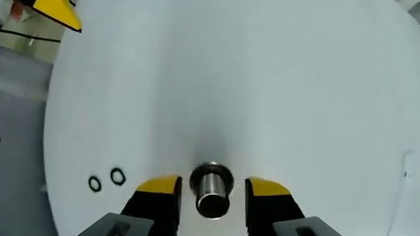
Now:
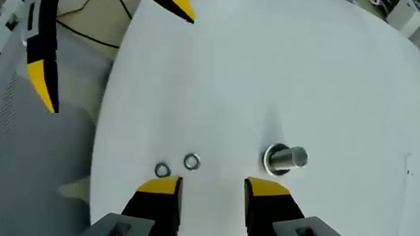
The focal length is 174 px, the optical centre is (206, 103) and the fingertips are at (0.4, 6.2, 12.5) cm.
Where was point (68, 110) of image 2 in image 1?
[15, 125]
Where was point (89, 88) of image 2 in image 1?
[31, 101]
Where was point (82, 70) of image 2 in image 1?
[22, 85]
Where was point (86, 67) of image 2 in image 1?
[25, 81]
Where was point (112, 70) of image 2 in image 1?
[53, 74]
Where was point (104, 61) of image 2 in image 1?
[43, 70]
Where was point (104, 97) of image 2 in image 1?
[47, 106]
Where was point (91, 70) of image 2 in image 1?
[30, 82]
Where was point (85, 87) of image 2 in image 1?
[26, 101]
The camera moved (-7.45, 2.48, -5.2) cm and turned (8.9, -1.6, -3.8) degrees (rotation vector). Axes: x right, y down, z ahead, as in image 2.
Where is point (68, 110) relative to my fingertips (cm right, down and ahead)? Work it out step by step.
Same point in image 1: (15, 125)
Lens distortion: too large to triangulate
Depth by eye ≈ 17.7 cm
Right of the camera ≈ -18.2 cm
Down from the camera ≈ 0.9 cm
Offset = (right, down, depth) − fingertips = (-18.2, 0.9, 17.7) − (0.4, 6.2, 12.5) = (-18.6, -5.3, 5.2) cm
Between the fingers? no
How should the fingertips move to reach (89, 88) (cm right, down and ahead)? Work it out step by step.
Same point in image 1: (31, 101)
Lens distortion: too large to triangulate
Depth by eye ≈ 21.2 cm
Right of the camera ≈ -17.0 cm
Down from the camera ≈ -2.1 cm
Offset = (right, down, depth) − fingertips = (-17.0, -2.1, 21.2) − (0.4, 6.2, 12.5) = (-17.4, -8.3, 8.7) cm
Between the fingers? no
